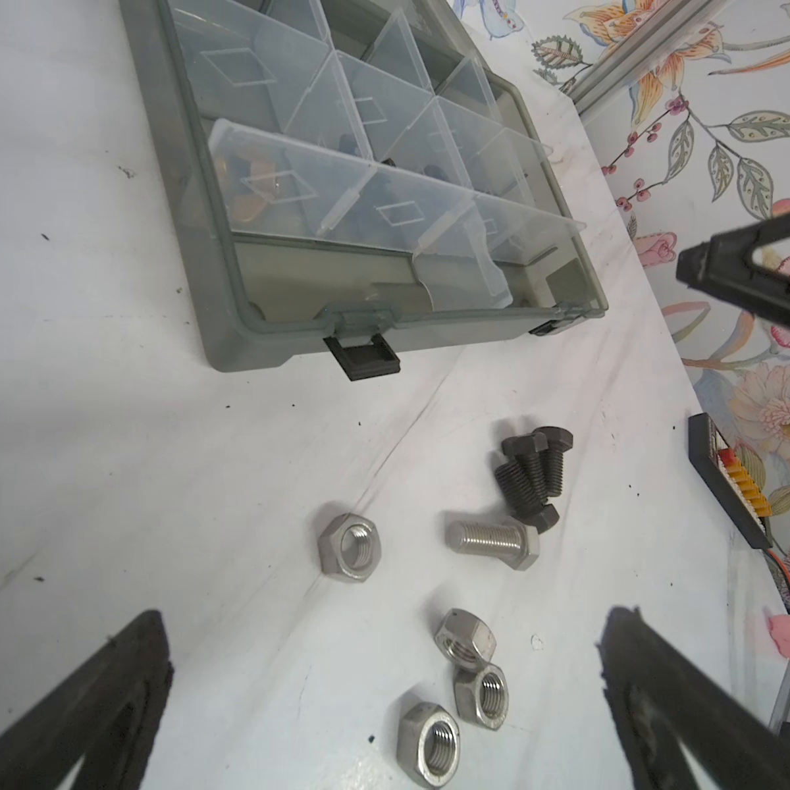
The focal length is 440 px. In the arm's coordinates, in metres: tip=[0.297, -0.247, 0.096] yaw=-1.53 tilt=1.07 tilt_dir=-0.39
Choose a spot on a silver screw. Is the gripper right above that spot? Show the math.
Silver screw: at (509, 541)
Spot straight below the gripper: (234, 633)
Offset right in the image ≈ 0.135 m
Offset up in the image ≈ 0.038 m
Image right, in the arm's axes = (cos(yaw), sin(yaw)) = (cos(-1.53), sin(-1.53)) = (0.041, -0.999)
Image up, in the arm's axes = (-sin(yaw), cos(yaw)) = (0.999, 0.041)
Move = offset right × image right + offset up × image up = 0.135 × (0.041, -0.999) + 0.038 × (0.999, 0.041) = (0.043, -0.133) m
Goal = tip + move = (0.297, -0.247) + (0.043, -0.133) = (0.340, -0.380) m
Distance to move = √(0.043² + (-0.133)²) = 0.140 m
Lined up (within 0.02 m)? 0.140 ≥ 0.02, so no
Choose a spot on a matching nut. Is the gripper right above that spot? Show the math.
Matching nut: at (466, 637)
Spot straight below the gripper: (234, 633)
Offset right in the image ≈ 0.097 m
Offset up in the image ≈ -0.004 m
Image right, in the arm's axes = (cos(yaw), sin(yaw)) = (cos(-1.53), sin(-1.53)) = (0.041, -0.999)
Image up, in the arm's axes = (-sin(yaw), cos(yaw)) = (0.999, 0.041)
Move = offset right × image right + offset up × image up = 0.097 × (0.041, -0.999) + (-0.004) × (0.999, 0.041) = (0.000, -0.097) m
Goal = tip + move = (0.297, -0.247) + (0.000, -0.097) = (0.297, -0.344) m
Distance to move = √(0.000² + (-0.097)²) = 0.097 m
Lined up (within 0.02 m)? 0.097 ≥ 0.02, so no
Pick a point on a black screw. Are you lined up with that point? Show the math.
Black screw: at (558, 437)
Spot straight below the gripper: (234, 633)
Offset right in the image ≈ 0.187 m
Offset up in the image ≈ 0.100 m
Image right, in the arm's axes = (cos(yaw), sin(yaw)) = (cos(-1.53), sin(-1.53)) = (0.041, -0.999)
Image up, in the arm's axes = (-sin(yaw), cos(yaw)) = (0.999, 0.041)
Move = offset right × image right + offset up × image up = 0.187 × (0.041, -0.999) + 0.100 × (0.999, 0.041) = (0.108, -0.183) m
Goal = tip + move = (0.297, -0.247) + (0.108, -0.183) = (0.405, -0.430) m
Distance to move = √(0.108² + (-0.183)²) = 0.212 m
Lined up (within 0.02 m)? 0.212 ≥ 0.02, so no
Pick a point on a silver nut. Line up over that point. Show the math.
Silver nut: at (426, 728)
Spot straight below the gripper: (234, 633)
Offset right in the image ≈ 0.079 m
Offset up in the image ≈ -0.033 m
Image right, in the arm's axes = (cos(yaw), sin(yaw)) = (cos(-1.53), sin(-1.53)) = (0.041, -0.999)
Image up, in the arm's axes = (-sin(yaw), cos(yaw)) = (0.999, 0.041)
Move = offset right × image right + offset up × image up = 0.079 × (0.041, -0.999) + (-0.033) × (0.999, 0.041) = (-0.030, -0.080) m
Goal = tip + move = (0.297, -0.247) + (-0.030, -0.080) = (0.267, -0.327) m
Distance to move = √((-0.030)² + (-0.080)²) = 0.085 m
Lined up before the move (within 0.02 m)? 0.085 ≥ 0.02, so no
